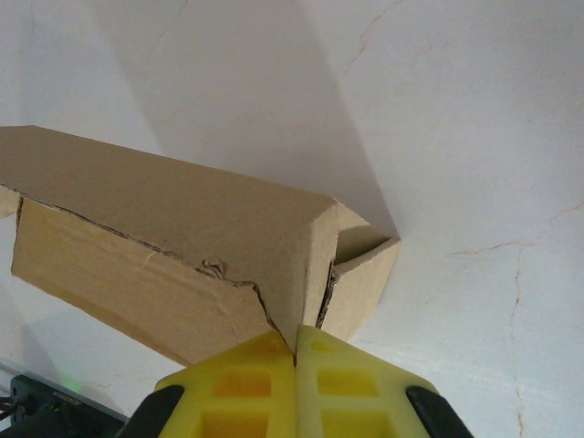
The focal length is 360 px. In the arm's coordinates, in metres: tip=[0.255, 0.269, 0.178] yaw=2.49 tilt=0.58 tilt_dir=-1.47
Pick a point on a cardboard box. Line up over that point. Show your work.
Cardboard box: pixel (193, 257)
Going straight down, the gripper lands at: (384, 266)
Error right in the picture ≈ -0.014 m
Error up in the picture ≈ 0.025 m
Picture right, in the arm's axes = (cos(yaw), sin(yaw)) = (cos(2.49), sin(2.49)) = (-0.795, 0.606)
Picture up, in the arm's axes = (-sin(yaw), cos(yaw)) = (-0.606, -0.795)
Move = error right * picture right + error up * picture up = -0.014 * (-0.795, 0.606) + 0.025 * (-0.606, -0.795) = (-0.004, -0.028) m
Target = tip + move = (0.255, 0.269) + (-0.004, -0.028) = (0.251, 0.241) m
Distance to move = sqrt((-0.004)^2 + (-0.028)^2) = 0.028 m
Lined up before the move (within 0.02 m)? 0.028 >= 0.02, so no
